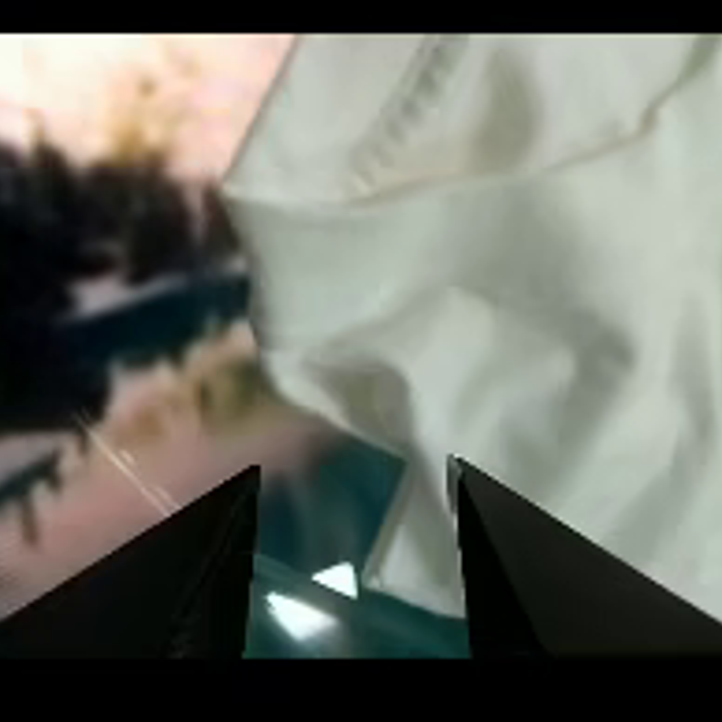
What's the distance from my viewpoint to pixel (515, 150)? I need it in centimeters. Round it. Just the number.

27

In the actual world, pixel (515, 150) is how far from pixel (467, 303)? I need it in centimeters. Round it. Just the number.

5

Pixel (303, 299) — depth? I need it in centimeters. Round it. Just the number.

25

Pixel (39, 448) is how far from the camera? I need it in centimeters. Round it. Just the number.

23

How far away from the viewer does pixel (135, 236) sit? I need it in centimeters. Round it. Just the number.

22

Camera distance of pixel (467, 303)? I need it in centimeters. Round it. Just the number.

28

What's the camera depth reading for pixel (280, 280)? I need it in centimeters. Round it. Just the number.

24

